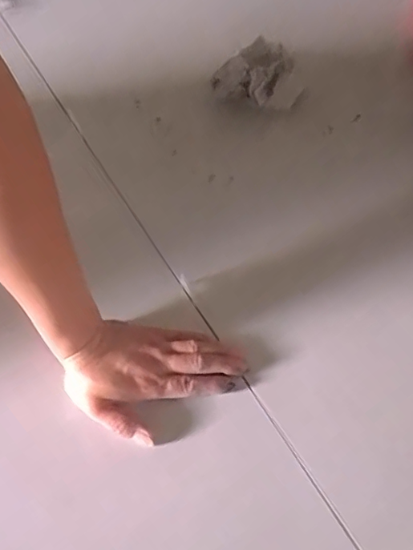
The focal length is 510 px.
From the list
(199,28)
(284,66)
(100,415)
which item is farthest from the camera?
(199,28)

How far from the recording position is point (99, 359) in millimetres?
480

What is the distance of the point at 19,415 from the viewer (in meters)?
0.882

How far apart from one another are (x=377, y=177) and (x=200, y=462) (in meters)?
0.558

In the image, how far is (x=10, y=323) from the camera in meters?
0.946

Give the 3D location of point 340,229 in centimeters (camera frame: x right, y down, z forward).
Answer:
(24.8, -7.8, 95.0)

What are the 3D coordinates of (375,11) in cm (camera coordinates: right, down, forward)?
(30.6, -46.2, 98.4)

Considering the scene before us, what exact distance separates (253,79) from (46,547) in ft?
2.509

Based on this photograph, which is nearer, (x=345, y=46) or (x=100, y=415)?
(x=100, y=415)

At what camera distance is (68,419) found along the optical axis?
0.893 meters

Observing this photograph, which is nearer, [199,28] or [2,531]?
[2,531]

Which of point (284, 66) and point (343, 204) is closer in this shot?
point (284, 66)

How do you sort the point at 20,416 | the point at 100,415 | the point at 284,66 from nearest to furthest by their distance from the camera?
the point at 100,415 < the point at 284,66 < the point at 20,416

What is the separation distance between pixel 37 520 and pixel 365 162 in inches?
31.86

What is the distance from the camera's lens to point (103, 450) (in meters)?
0.856

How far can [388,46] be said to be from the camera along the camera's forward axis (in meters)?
0.910

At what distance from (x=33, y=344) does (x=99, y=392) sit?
0.514 meters

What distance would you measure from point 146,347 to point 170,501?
40.9 cm

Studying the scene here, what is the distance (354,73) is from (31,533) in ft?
3.126

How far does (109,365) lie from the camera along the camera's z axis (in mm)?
481

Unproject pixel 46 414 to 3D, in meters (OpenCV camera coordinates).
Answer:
(-0.284, 0.252, 0.894)

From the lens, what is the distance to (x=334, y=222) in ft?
3.160

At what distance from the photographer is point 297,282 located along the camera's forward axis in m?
1.035
